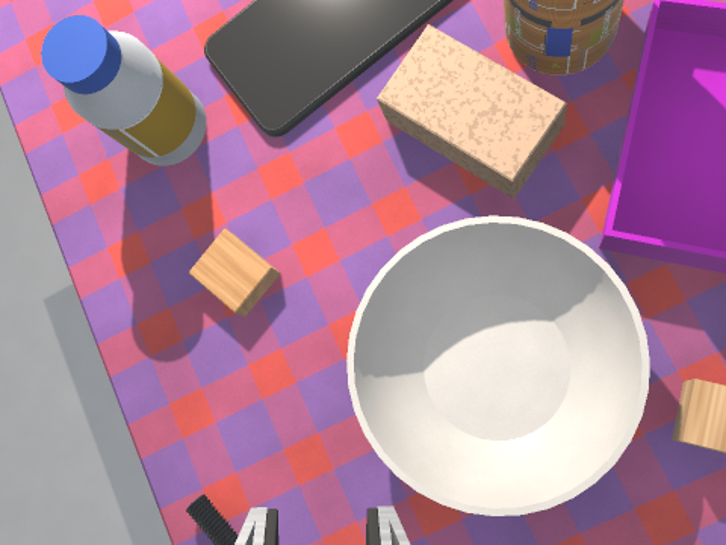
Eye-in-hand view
### Tell me the distance from the camera to the surface at (480, 451). (in cm) Digits only.
37.6

### Work out how far the phone seen at (306, 52) is from the camera's viewpoint. (in cm) Digits only.
42.6

### the depth at the box seen at (472, 111)? (in cm) Digits only.
38.0

